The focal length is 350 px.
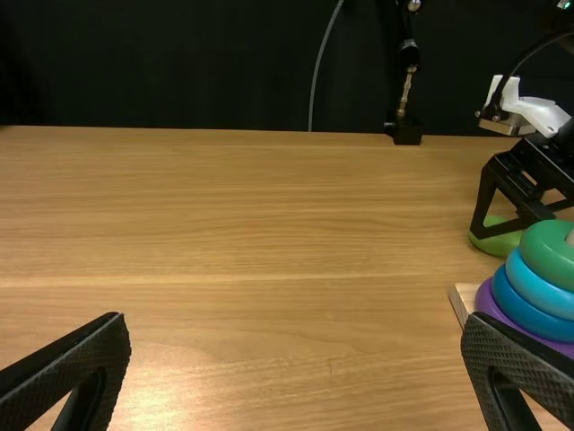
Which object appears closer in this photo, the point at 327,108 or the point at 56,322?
the point at 56,322

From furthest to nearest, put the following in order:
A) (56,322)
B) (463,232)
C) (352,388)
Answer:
(463,232), (56,322), (352,388)

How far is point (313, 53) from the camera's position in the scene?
614 millimetres

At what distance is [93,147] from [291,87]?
0.345 meters

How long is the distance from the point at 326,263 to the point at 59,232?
270 mm

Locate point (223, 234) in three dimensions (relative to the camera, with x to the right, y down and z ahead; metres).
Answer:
(-0.068, 0.022, 0.363)

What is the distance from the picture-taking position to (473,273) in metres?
0.337

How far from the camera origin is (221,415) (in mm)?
215

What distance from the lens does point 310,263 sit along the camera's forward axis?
0.336 metres

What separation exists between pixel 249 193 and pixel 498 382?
380mm

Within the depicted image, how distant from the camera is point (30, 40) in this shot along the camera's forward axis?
0.561 m

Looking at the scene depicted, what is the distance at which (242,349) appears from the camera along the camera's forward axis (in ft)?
0.835

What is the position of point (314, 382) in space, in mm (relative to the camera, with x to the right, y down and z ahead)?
(17, 114, 237)

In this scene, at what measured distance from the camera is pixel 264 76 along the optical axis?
627 mm

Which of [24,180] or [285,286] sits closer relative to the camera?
[285,286]

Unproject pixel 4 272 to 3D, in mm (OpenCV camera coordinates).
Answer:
(-249, 51, 302)

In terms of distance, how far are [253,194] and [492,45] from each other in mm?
563

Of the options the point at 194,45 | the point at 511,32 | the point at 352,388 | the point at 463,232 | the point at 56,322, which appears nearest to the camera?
the point at 352,388

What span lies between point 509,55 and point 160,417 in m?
0.798

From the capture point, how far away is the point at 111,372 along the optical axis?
7.3 cm

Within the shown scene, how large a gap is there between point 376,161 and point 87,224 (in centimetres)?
39.2

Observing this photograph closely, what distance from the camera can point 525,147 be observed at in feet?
0.944

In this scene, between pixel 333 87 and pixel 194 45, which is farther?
pixel 333 87
